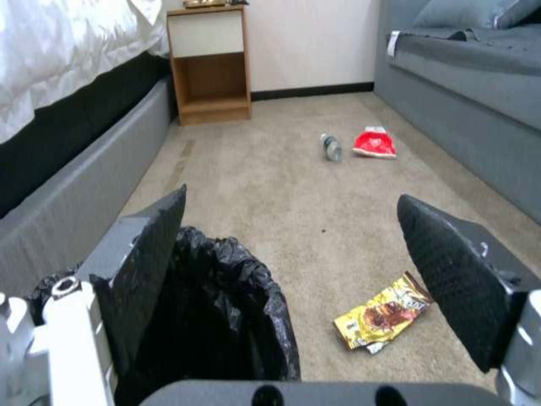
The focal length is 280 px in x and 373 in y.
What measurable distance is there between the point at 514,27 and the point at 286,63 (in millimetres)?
1119

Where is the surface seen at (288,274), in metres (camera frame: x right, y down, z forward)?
(0.043, 0.127, 0.664)

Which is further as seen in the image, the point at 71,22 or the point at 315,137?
the point at 315,137

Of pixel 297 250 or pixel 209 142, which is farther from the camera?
pixel 209 142

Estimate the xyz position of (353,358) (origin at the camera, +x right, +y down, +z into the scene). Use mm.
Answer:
(151, 210, 500)

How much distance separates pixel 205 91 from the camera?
69.33 inches

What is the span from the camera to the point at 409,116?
1.379 m

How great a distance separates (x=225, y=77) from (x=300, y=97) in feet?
1.659

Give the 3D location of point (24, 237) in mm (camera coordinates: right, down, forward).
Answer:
(-482, 48, 534)

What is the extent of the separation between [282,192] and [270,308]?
0.736 metres

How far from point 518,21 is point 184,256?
4.981ft

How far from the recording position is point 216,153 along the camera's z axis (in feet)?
4.056

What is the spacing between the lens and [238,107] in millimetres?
1544

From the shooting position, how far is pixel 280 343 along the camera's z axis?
0.653ft

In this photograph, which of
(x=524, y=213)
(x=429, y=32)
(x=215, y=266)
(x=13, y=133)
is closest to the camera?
(x=215, y=266)

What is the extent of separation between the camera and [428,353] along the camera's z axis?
0.498m

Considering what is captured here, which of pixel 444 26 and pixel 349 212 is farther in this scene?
pixel 444 26

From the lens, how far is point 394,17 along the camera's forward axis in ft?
5.137

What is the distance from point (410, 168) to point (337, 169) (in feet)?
0.878

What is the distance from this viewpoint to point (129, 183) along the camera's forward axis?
3.206 feet

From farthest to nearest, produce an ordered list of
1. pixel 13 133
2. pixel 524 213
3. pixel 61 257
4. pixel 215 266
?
pixel 524 213
pixel 61 257
pixel 13 133
pixel 215 266

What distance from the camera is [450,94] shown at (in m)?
1.051

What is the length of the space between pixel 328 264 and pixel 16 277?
64.4cm
